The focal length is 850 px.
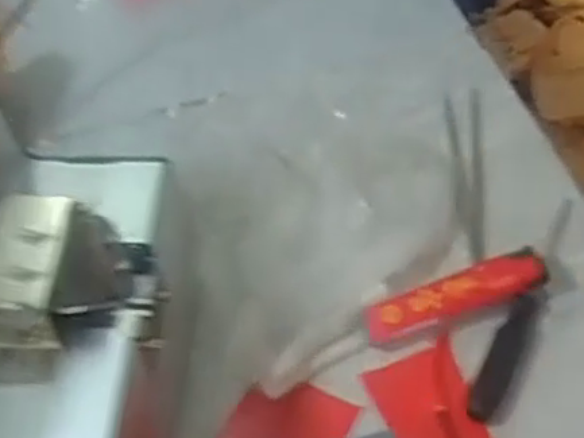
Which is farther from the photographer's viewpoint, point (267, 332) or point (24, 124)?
point (24, 124)

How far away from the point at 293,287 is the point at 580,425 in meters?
0.131

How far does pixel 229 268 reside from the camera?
380 mm

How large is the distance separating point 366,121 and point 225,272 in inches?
4.53

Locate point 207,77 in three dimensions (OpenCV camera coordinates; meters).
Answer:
(-0.046, -0.077, 0.468)

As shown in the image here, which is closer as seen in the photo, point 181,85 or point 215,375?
point 215,375

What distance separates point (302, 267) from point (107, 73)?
0.584 feet

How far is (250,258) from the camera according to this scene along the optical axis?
14.95 inches

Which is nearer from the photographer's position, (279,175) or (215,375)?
(215,375)

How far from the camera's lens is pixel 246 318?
37.6cm

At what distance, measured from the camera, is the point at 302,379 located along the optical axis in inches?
13.89

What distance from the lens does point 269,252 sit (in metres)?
0.378

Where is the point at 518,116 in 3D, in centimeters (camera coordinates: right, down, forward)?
(11.5, -5.2, 42.8)

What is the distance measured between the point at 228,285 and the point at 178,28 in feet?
0.607

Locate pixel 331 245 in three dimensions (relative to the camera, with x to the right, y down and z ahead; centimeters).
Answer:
(1.7, 1.2, 37.3)

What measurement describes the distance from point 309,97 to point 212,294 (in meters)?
0.133

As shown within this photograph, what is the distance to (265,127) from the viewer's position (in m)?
0.445

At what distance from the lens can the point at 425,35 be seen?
1.606ft

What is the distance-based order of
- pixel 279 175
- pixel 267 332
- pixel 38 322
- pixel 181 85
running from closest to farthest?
1. pixel 38 322
2. pixel 267 332
3. pixel 279 175
4. pixel 181 85

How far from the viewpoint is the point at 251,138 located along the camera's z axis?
0.441m

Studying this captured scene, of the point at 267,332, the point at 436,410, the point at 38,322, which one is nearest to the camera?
the point at 38,322

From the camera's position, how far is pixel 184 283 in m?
0.382

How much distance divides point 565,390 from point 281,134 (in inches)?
7.40
